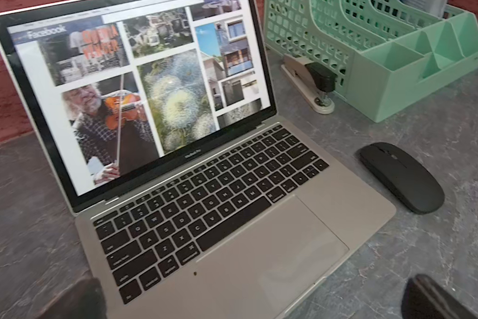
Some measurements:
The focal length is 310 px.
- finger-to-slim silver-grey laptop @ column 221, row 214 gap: 0.27 metres
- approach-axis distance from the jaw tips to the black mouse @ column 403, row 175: 0.26 metres
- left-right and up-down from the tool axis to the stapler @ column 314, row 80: right: 0.10 metres, down: 0.10 metres
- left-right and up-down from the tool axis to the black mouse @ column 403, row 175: right: 0.19 metres, down: 0.16 metres
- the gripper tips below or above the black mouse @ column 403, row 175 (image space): below
